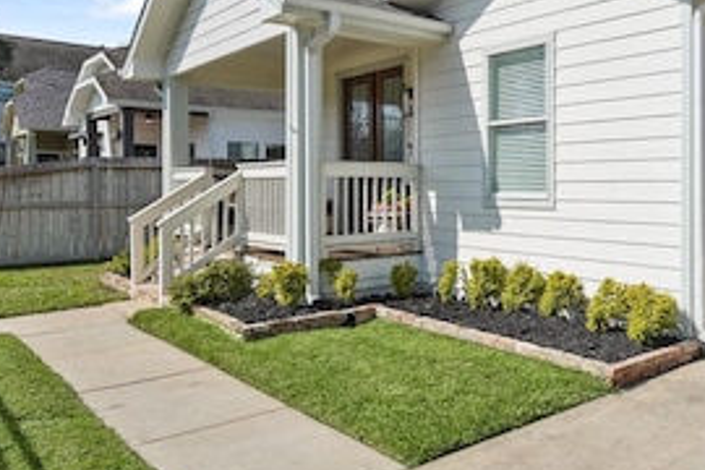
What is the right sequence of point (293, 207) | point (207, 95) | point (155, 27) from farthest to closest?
1. point (207, 95)
2. point (155, 27)
3. point (293, 207)

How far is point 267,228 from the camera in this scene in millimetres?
8999

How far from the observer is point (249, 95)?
71.1 ft

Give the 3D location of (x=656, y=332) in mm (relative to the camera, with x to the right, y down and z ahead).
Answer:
(2426, 806, 5373)

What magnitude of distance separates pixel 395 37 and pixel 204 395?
13.5 ft

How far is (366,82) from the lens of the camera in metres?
9.90

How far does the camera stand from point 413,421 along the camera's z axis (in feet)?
14.9

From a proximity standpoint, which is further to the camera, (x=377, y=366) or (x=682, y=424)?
(x=377, y=366)

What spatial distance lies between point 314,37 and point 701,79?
3948 mm

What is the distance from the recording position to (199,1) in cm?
1042

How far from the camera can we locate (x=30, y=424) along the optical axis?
5222mm

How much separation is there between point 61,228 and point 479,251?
9491 millimetres

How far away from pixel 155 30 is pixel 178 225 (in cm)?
390

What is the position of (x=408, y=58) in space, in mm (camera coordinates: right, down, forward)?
(699, -2131, 8594)

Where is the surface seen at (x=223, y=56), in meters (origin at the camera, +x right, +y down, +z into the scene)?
(-1.57, -2.34, 9.85)

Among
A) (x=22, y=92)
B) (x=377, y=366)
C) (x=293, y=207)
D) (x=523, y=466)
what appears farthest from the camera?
(x=22, y=92)

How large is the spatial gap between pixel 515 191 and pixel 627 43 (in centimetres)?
195

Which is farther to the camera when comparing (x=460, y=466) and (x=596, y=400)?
(x=596, y=400)

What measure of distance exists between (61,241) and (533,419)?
11965 millimetres

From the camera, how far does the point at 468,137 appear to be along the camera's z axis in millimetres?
7626

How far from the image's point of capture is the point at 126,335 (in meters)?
7.88

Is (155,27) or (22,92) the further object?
(22,92)

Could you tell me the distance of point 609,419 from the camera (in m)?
4.36
